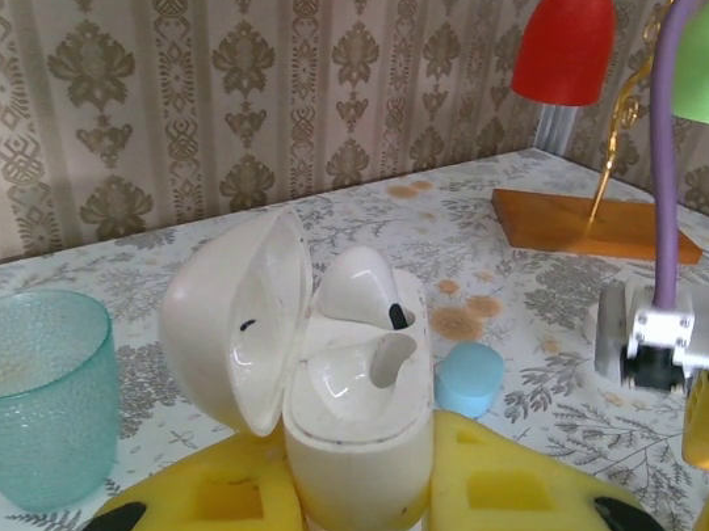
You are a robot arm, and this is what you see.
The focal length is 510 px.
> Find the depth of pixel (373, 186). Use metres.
About 0.666 m.
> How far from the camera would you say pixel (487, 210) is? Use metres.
About 0.637 m.
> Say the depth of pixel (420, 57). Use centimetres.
About 65.1 cm.
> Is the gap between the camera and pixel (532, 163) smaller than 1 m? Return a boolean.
True
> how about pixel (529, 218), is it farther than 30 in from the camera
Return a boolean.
False
